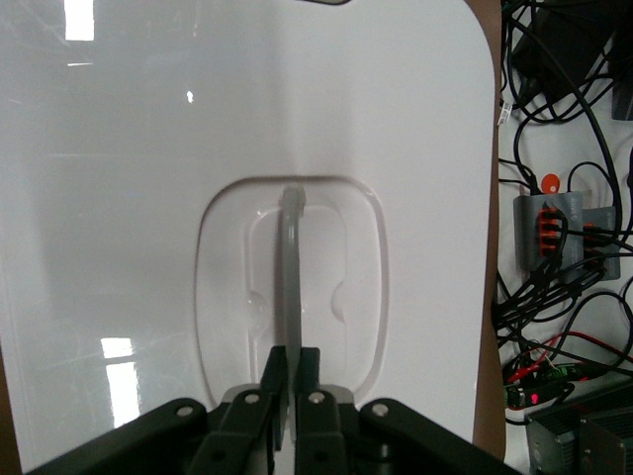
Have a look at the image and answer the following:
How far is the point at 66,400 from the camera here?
0.593ft

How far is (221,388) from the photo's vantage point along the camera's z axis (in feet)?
0.64

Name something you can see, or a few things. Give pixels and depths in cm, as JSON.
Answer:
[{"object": "grey power block", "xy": [573, 212], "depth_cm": 43.8}, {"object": "lid", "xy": [119, 198], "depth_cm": 17.2}]

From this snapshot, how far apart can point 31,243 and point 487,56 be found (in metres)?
0.24

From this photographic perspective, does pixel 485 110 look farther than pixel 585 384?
No

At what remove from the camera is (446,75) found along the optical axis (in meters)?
0.20

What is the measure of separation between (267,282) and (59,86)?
0.400ft

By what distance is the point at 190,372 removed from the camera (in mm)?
191

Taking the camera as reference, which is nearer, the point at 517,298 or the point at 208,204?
the point at 208,204

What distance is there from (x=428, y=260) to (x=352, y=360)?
6.8 centimetres

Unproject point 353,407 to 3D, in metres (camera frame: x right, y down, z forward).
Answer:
(0.011, 0.053, 0.122)

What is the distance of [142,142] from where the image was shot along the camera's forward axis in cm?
17.1

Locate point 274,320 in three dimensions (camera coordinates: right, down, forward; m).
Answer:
(-0.022, 0.039, 0.190)

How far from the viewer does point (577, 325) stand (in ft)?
1.67

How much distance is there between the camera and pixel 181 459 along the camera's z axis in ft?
0.35

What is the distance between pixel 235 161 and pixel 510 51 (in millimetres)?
414

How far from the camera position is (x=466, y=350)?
0.22 meters

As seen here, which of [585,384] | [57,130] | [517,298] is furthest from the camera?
[585,384]
